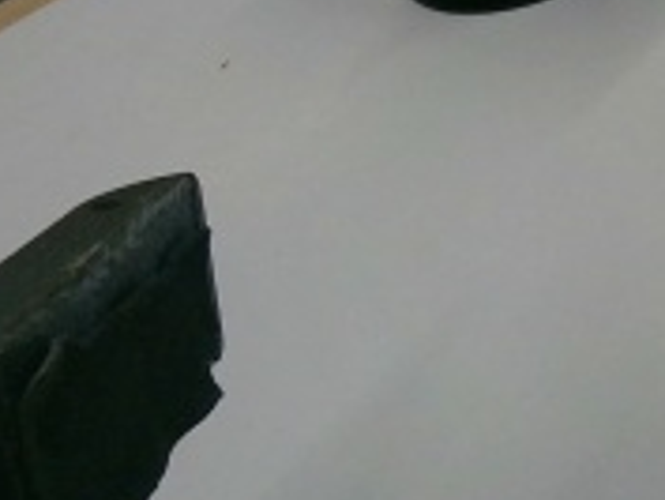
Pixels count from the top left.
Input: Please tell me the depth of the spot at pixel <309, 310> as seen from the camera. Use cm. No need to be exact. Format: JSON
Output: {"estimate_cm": 21}
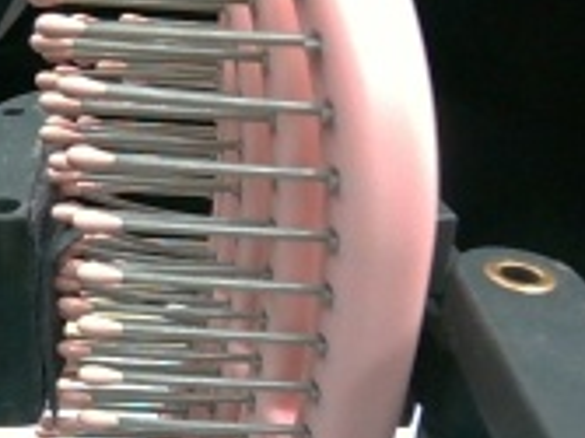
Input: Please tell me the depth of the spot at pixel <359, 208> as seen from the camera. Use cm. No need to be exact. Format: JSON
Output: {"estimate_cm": 8}
